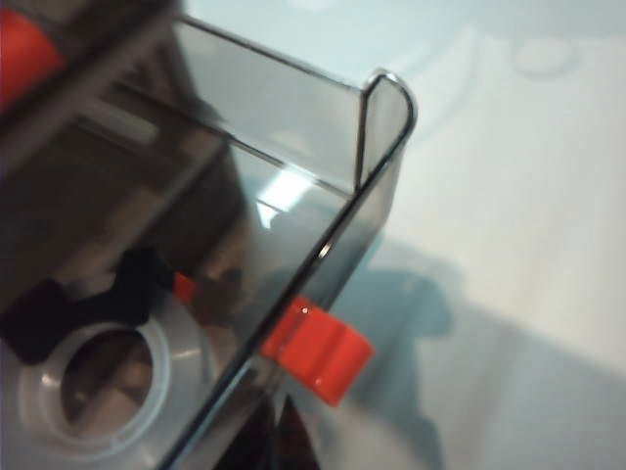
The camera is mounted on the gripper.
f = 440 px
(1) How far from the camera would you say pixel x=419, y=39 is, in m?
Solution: 0.285 m.
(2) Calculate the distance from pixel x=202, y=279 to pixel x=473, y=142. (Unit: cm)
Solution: I get 15.6 cm.
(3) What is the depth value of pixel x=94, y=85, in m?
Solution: 0.112 m.
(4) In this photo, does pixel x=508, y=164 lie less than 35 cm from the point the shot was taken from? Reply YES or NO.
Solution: YES.
